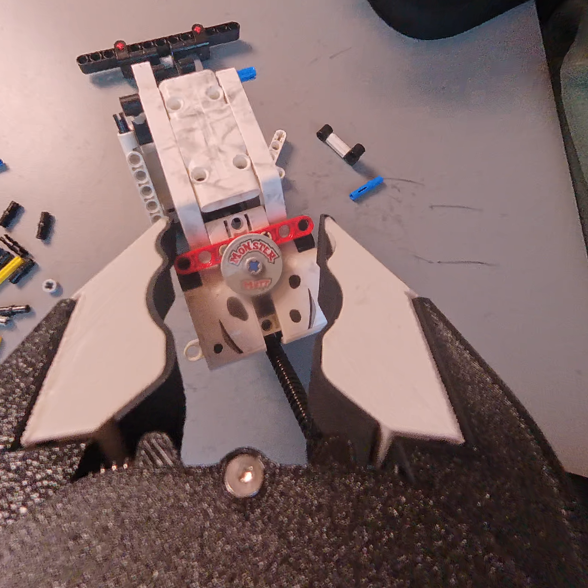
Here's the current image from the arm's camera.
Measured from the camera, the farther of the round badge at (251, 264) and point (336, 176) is point (336, 176).
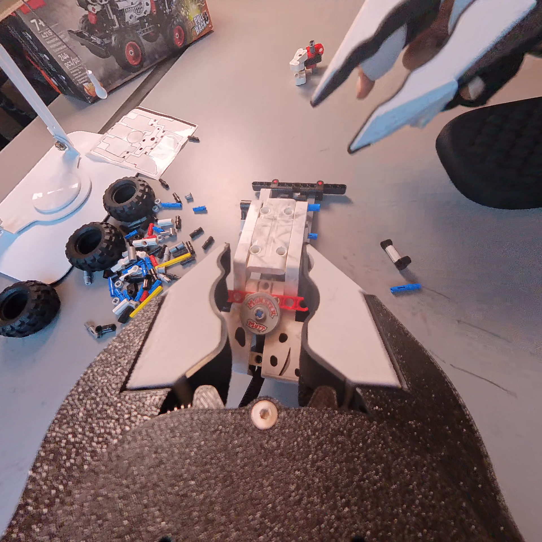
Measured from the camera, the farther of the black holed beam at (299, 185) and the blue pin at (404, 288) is the black holed beam.
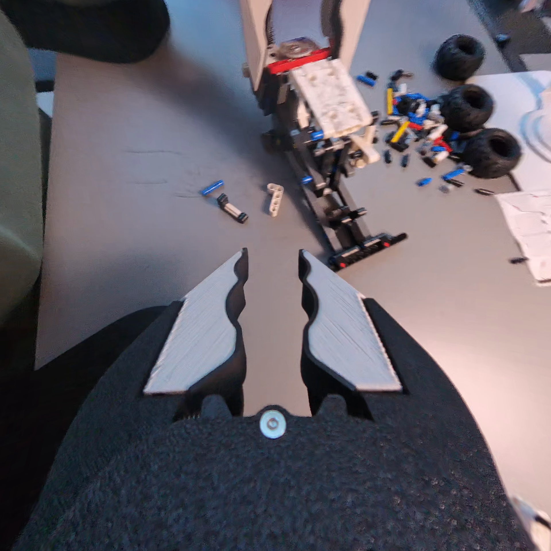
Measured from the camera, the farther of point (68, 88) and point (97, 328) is point (68, 88).
